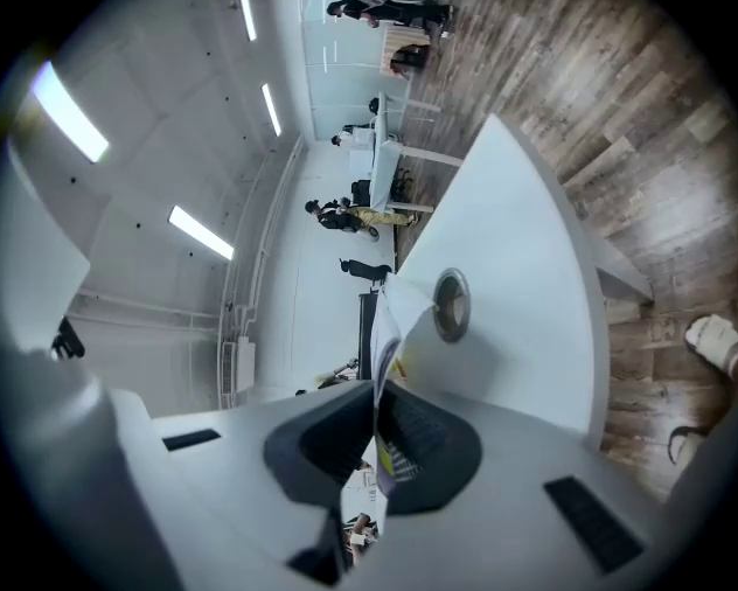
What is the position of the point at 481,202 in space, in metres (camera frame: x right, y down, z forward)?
(0.079, -0.066, 0.102)

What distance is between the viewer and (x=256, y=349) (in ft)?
10.67

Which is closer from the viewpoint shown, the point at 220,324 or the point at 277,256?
the point at 220,324

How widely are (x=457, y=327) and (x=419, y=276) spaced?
0.380 feet

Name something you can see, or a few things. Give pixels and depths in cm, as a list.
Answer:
- round grommet (451, 304): 15.0 cm

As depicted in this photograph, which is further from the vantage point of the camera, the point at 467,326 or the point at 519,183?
the point at 467,326

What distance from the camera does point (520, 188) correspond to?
65 mm

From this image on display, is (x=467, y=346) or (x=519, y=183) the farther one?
(x=467, y=346)

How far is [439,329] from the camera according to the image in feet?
0.54

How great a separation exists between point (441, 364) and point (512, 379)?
0.09 m

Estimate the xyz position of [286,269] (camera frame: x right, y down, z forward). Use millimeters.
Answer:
(-1791, -567, 3629)

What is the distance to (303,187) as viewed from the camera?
397.7cm

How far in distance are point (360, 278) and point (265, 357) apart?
256.8cm

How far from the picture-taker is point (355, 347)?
3.39 m

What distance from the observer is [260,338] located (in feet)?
10.86

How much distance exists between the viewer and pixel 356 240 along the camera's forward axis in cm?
380.2

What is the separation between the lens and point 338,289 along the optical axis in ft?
11.81

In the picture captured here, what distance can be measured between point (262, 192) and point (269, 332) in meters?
3.18
